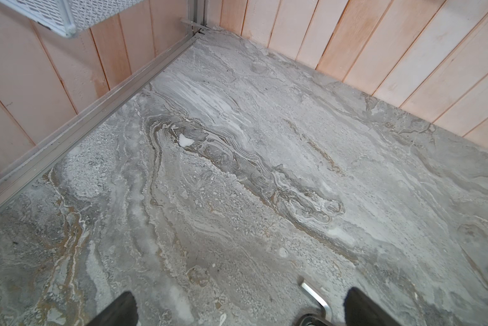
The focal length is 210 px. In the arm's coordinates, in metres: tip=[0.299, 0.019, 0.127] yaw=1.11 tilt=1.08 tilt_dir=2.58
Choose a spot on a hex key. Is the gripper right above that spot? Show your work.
Hex key: pixel (315, 295)
Spot straight below the gripper: (212, 320)
Error right in the image ~ 0.104 m
Error up in the image ~ 0.022 m
Image right, in the arm's axes = (cos(yaw), sin(yaw)) = (cos(1.11), sin(1.11)) = (0.445, 0.896)
Image up, in the arm's axes = (-sin(yaw), cos(yaw)) = (-0.896, 0.445)
Move = error right * image right + error up * image up = 0.104 * (0.445, 0.896) + 0.022 * (-0.896, 0.445) = (0.027, 0.103) m
New position = tip + move = (0.299, 0.019) + (0.027, 0.103) = (0.326, 0.122) m
Distance to move = sqrt(0.027**2 + 0.103**2) = 0.106 m
Lined up (within 0.02 m)? 0.106 >= 0.02, so no
